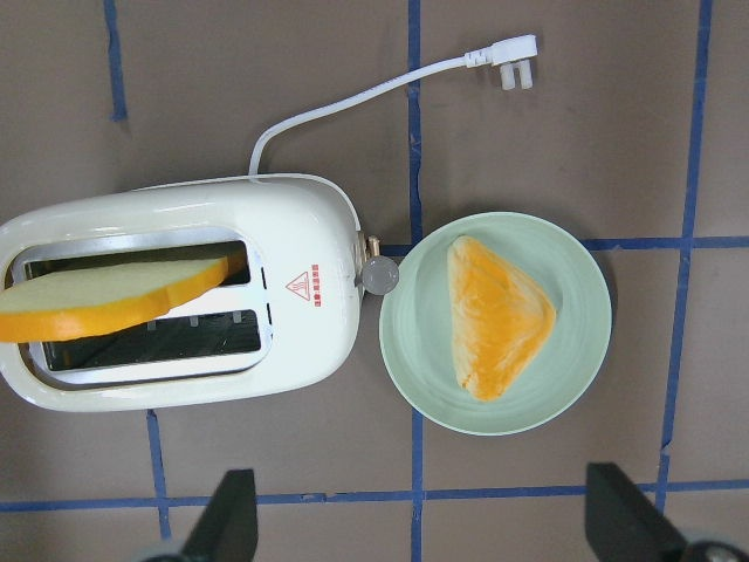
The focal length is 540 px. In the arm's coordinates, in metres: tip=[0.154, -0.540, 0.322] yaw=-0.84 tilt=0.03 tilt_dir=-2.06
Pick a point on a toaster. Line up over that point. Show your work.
Toaster: at (269, 333)
Where the gripper would land: (387, 298)
Error right in the picture ≈ -0.075 m
Error up in the picture ≈ 0.004 m
Picture right, in the arm's axes = (cos(yaw), sin(yaw)) = (cos(-0.84), sin(-0.84)) = (0.667, -0.745)
Picture up, in the arm's axes = (-sin(yaw), cos(yaw)) = (0.745, 0.667)
Move = error right × picture right + error up × picture up = -0.075 × (0.667, -0.745) + 0.004 × (0.745, 0.667) = (-0.047, 0.059) m
Goal = tip + move = (0.154, -0.540) + (-0.047, 0.059) = (0.107, -0.481) m
Distance to move = √((-0.047)² + 0.059²) = 0.075 m
Lined up already (within 0.02 m)? 0.075 ≥ 0.02, so no
